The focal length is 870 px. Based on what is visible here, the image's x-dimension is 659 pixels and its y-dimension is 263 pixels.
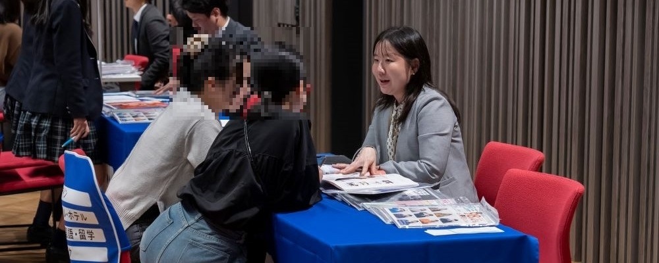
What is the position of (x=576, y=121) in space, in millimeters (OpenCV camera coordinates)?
(1148, -47, 4055)

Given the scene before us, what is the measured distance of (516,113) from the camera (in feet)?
14.7

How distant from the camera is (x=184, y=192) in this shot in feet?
7.48

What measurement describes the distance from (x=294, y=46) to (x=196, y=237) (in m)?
0.57

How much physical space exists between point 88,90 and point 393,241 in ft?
7.50

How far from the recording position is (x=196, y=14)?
4438mm

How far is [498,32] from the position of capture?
180 inches

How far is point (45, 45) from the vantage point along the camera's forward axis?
389cm

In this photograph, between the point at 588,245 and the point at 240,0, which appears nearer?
the point at 588,245

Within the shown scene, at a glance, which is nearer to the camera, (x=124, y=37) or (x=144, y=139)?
(x=144, y=139)

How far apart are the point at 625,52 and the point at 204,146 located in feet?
6.80

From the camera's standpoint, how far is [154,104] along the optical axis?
14.8 feet

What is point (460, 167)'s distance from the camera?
10.0 feet

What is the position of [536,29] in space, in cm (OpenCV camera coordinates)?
(101, -50, 427)

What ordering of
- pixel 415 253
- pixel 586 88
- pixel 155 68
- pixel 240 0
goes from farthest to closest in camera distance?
1. pixel 240 0
2. pixel 155 68
3. pixel 586 88
4. pixel 415 253

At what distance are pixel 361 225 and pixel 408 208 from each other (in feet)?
0.59

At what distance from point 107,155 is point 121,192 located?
4.86 ft

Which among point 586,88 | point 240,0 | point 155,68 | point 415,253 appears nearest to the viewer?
point 415,253

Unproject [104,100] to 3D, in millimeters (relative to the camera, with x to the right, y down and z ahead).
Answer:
(-1230, -168, 4777)

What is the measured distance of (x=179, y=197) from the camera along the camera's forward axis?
2297 mm

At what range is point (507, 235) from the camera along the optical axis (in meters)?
2.13

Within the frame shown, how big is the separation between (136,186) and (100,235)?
0.80ft

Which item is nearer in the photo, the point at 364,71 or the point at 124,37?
the point at 364,71
